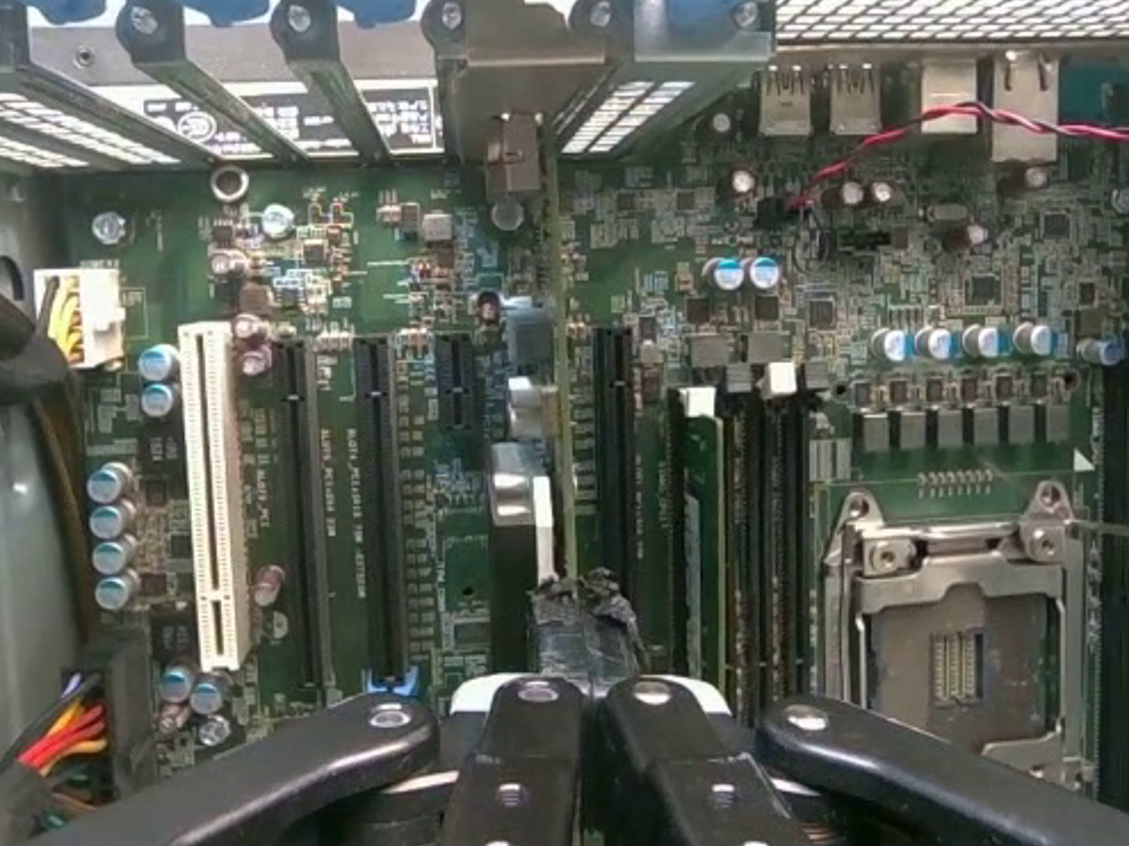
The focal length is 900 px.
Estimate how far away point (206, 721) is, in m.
0.23
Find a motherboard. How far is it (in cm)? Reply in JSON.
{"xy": [813, 420], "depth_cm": 24.1}
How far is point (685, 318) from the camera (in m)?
0.24
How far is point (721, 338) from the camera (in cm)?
23.6
